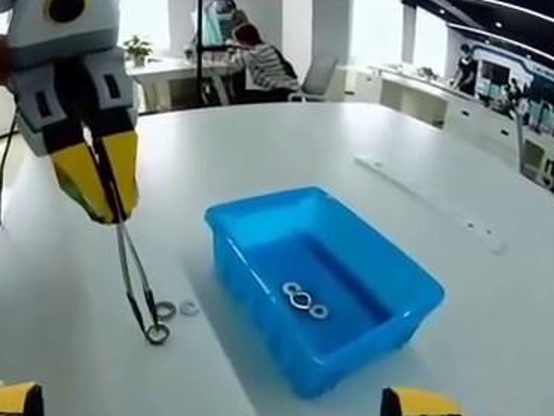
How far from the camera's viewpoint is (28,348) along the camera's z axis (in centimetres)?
16.3

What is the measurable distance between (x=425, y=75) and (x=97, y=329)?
5779 mm

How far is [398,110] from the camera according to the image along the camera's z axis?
3.139 meters

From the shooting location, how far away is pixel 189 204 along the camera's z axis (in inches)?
14.41

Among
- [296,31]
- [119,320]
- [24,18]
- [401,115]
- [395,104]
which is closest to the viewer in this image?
[24,18]

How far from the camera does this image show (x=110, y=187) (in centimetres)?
14.4

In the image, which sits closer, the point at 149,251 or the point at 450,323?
the point at 450,323

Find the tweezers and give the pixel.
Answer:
(132, 266)

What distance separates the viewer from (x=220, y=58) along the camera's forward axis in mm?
2117

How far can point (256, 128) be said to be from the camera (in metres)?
0.670

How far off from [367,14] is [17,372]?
5490mm

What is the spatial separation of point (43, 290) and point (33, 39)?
0.213m

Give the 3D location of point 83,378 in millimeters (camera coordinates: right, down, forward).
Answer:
(-125, 112, 157)

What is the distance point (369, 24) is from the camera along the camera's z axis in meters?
4.315

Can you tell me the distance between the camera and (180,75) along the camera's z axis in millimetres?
2136

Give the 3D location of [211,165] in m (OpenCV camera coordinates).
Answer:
(-0.098, -0.066, 0.472)

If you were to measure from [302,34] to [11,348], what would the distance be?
4.488 meters

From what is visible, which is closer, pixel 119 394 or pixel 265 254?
pixel 119 394
